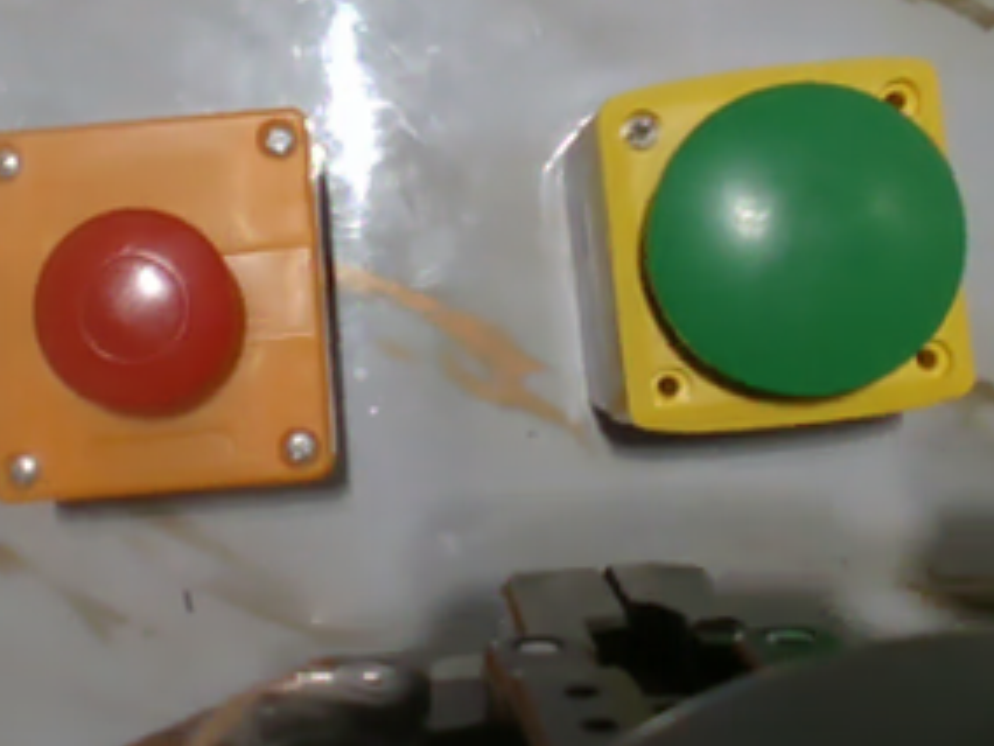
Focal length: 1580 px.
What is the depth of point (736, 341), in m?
0.306
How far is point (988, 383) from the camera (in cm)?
38.8
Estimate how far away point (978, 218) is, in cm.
39.1
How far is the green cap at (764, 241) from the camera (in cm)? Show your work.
Real size ≈ 6.0 cm
Edges: (645, 241), (964, 241)
Size in the image = 964 − 645 = 319 px
Distance from the camera = focal length × real size / size in the image = 1580 × 6.0 / 319 = 29.7 cm
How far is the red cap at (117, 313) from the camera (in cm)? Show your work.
Real size ≈ 4.0 cm
Edges: (36, 313), (243, 313)
Size in the image = 243 − 36 = 207 px
Distance from the camera = focal length × real size / size in the image = 1580 × 4.0 / 207 = 30.5 cm
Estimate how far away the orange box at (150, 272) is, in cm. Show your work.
Real size ≈ 7.7 cm
Edges: (139, 124), (167, 490)
Size in the image = √((167 − 139)² + (490 − 124)²) = 367 px
Distance from the camera = focal length × real size / size in the image = 1580 × 7.7 / 367 = 33.1 cm
